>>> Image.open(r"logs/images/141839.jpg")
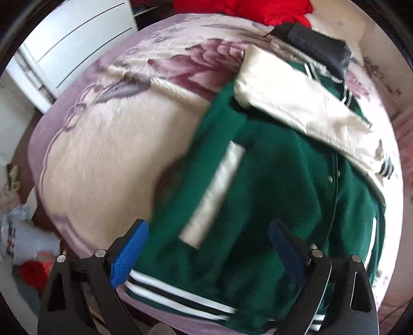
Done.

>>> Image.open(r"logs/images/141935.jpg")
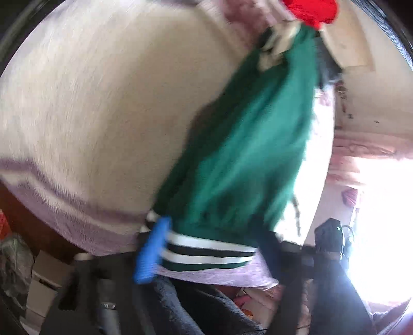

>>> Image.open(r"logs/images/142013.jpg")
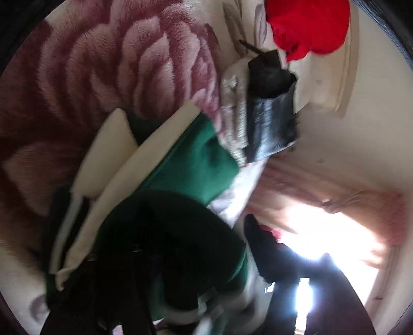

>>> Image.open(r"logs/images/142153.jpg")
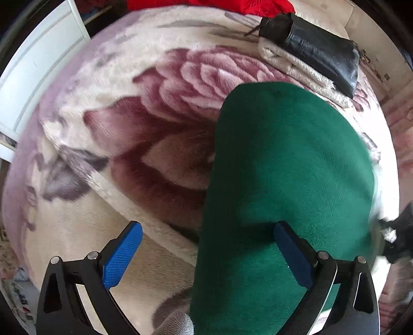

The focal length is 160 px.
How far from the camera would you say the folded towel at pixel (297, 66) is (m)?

0.28 m

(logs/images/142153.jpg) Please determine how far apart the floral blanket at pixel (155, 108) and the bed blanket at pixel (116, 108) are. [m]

0.08 m

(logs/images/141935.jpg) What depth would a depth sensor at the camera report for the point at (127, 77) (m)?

0.13 m

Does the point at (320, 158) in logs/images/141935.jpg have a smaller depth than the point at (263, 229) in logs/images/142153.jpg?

No

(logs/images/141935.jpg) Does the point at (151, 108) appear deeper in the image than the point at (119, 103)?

Yes

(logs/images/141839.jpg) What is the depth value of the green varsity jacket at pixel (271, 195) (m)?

0.19 m

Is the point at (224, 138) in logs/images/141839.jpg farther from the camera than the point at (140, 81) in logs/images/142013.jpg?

Yes

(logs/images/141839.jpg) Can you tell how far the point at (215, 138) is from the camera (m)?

0.20 m

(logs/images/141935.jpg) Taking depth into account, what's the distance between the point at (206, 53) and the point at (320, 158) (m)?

0.64 m

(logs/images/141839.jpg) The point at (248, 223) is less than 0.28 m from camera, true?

Yes

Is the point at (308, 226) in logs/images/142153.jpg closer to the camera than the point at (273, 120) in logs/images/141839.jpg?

Yes

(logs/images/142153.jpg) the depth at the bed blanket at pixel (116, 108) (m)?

0.23 m

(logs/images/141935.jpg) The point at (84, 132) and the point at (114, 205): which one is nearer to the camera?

The point at (84, 132)

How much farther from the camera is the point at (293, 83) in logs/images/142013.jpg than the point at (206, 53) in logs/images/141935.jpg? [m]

0.09 m

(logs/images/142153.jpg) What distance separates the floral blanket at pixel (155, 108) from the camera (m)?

0.24 m

